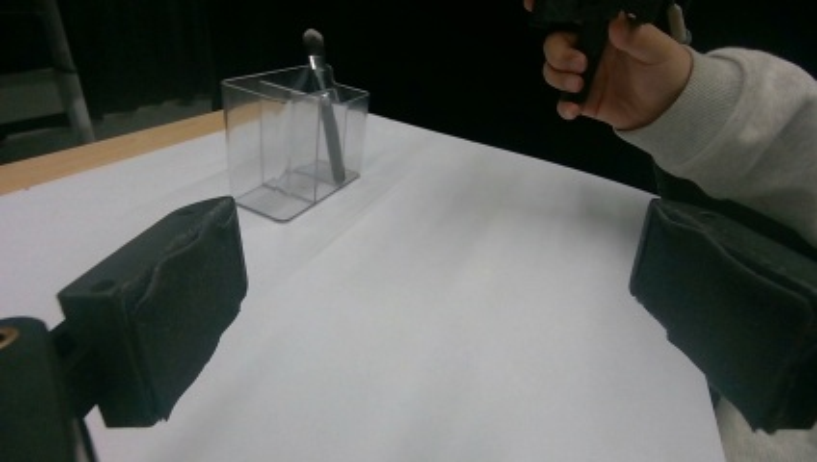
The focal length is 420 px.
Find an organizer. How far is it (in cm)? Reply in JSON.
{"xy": [291, 141], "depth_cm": 31.4}
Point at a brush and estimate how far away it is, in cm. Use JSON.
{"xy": [324, 108], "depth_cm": 33.5}
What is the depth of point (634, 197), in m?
0.516
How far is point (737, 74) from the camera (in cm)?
31.9
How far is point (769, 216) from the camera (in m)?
0.371
